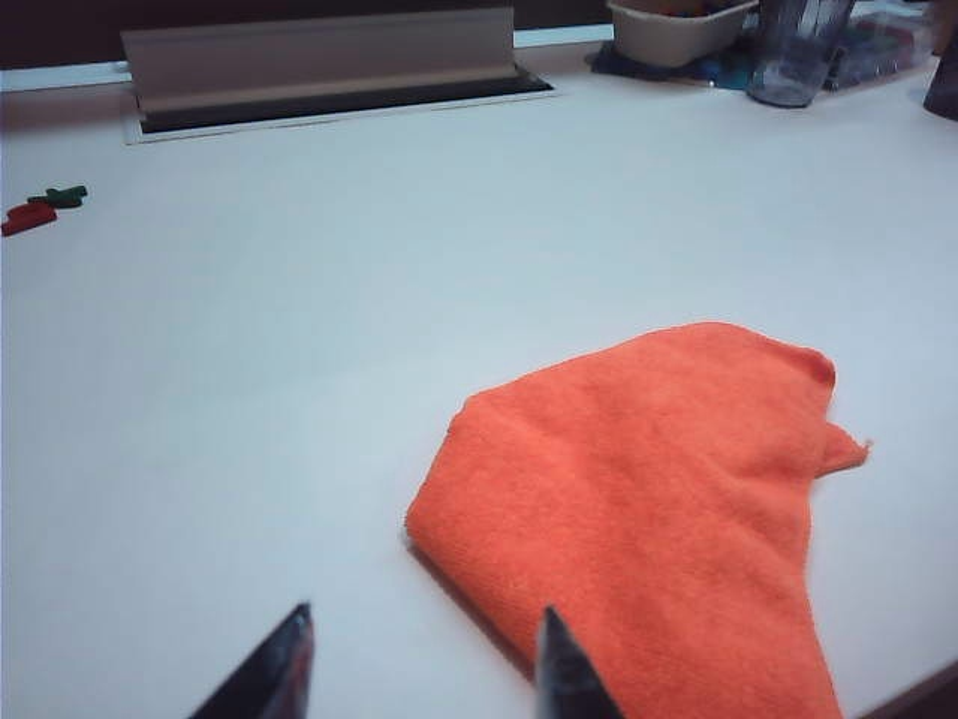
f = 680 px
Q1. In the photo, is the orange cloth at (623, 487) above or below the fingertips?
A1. above

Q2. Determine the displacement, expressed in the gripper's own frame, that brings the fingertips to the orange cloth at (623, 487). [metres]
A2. right 0.058; down 0.089; forward 0.140

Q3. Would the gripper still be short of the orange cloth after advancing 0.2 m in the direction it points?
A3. nope

